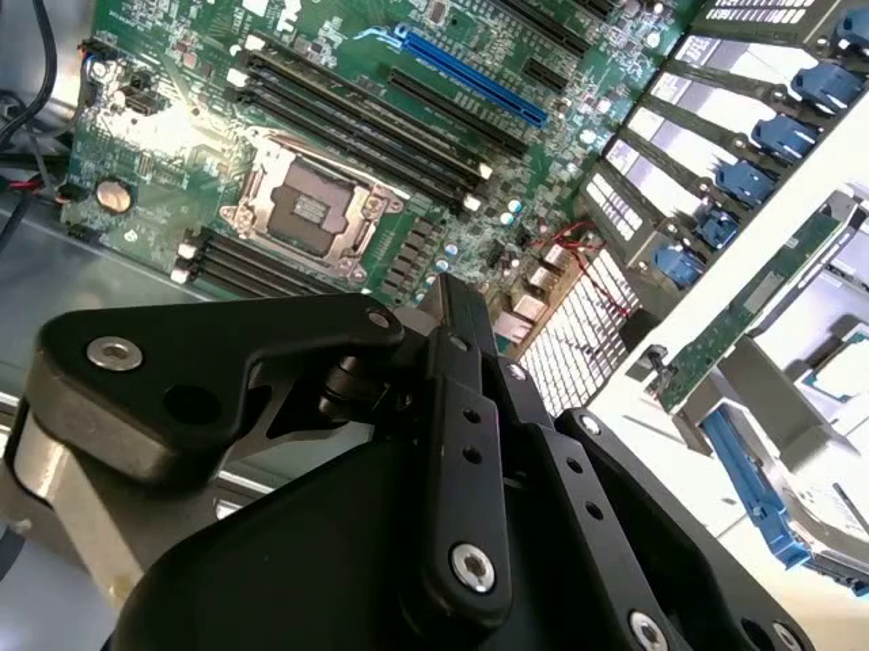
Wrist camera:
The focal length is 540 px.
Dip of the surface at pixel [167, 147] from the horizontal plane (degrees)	4
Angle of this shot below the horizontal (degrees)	56
